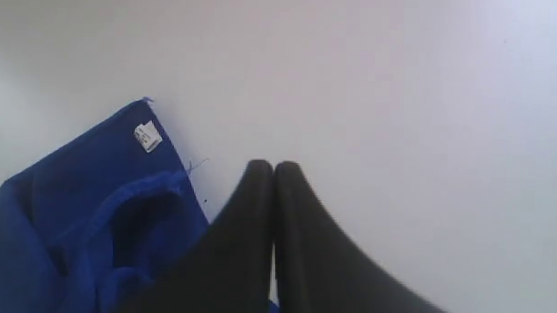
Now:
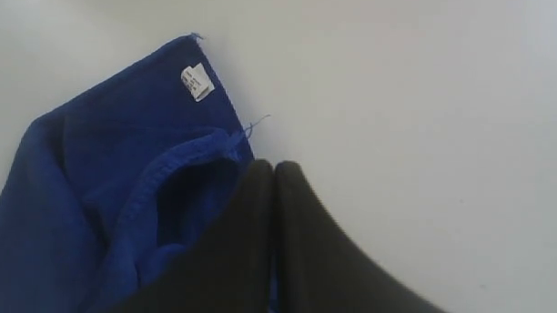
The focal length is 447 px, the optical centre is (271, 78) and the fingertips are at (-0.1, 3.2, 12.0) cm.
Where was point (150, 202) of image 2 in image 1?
[107, 226]
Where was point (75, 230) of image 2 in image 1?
[40, 267]
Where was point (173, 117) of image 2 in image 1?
[127, 167]
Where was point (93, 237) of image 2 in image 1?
[55, 270]
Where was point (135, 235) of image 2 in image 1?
[93, 255]
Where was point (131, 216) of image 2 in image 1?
[91, 235]
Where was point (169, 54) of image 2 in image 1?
[123, 115]
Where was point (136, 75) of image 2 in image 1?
[95, 135]
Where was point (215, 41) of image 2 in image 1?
[163, 105]
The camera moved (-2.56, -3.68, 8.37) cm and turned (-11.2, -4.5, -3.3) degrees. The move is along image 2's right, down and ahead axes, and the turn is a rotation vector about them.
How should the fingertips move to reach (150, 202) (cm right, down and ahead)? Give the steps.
Same point in image 1: (107, 226)
Lens distortion: small
With the camera's turn undone = (107, 226) rotated by (11.2, 4.5, 3.3) degrees = (146, 123)
Parallax in y = 123 - 202 = -79 px
Pixels from centre = 123 - 78 = 45 px
Depth = (focal length * move down - pixels from centre * move ahead) / parallax = (447 * (-3.68) - 45 * 8.37) / (-79) = (-1644.96 - 376.65) / (-79) = -2021.61 / (-79) = 25.6 cm
Right of the camera = (x - centre x) * depth / focal length = (150 - 271) * 25.6 / 447 = -6.9 cm
Down from the camera = (y - centre y) * depth / focal length = (202 - 78) * 25.6 / 447 = 7.1 cm
Offset = (right, down, depth) - fingertips = (-6.9, 7.1, 25.6) - (-0.1, 3.2, 12.0) = (-6.8, 3.9, 13.6) cm
If I closed now, would that point be between the fingertips? no
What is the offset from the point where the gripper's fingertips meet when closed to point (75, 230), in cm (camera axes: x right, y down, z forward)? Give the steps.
Same point in image 1: (40, 267)
Lens distortion: small
With the camera's turn undone = (40, 267) rotated by (11.2, 4.5, 3.3) degrees = (87, 155)
Parallax in y = 155 - 230 = -75 px
Pixels from centre = 155 - 78 = 77 px
Depth = (focal length * move down - pixels from centre * move ahead) / parallax = (447 * (-3.68) - 77 * 8.37) / (-75) = (-1644.96 - 644.49) / (-75) = -2289.45 / (-75) = 30.5 cm
Right of the camera: about -13.1 cm
Down from the camera: about 10.2 cm
Offset = (right, down, depth) - fingertips = (-13.1, 10.2, 30.5) - (-0.1, 3.2, 12.0) = (-13.0, 7.0, 18.5) cm
If I closed now, would that point be between the fingertips? no
